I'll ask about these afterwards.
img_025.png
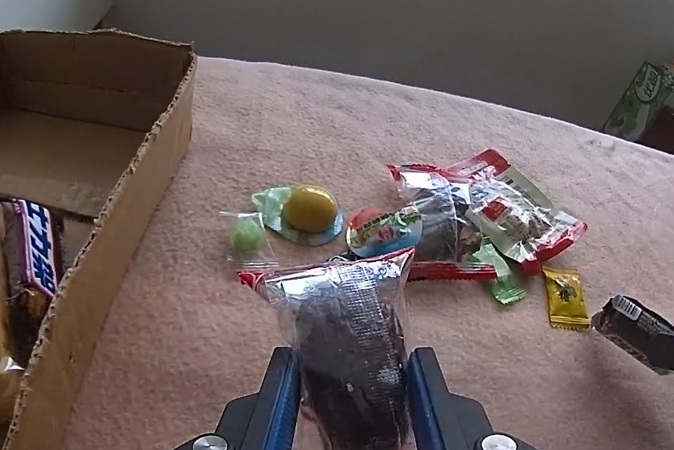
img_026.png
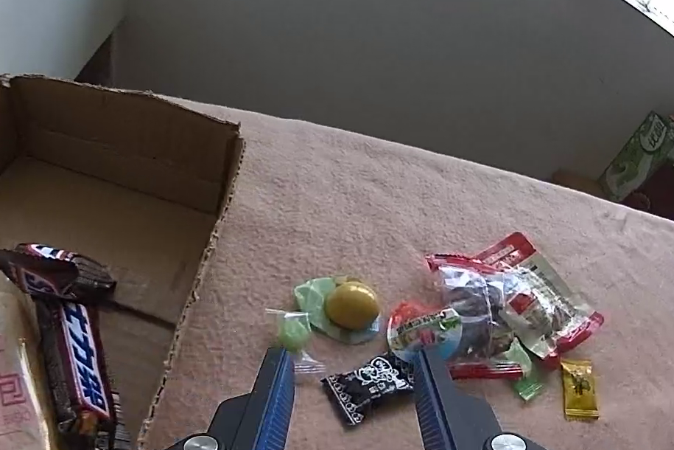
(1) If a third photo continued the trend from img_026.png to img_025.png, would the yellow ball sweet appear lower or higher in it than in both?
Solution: higher
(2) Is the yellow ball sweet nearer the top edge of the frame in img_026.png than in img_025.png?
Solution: no
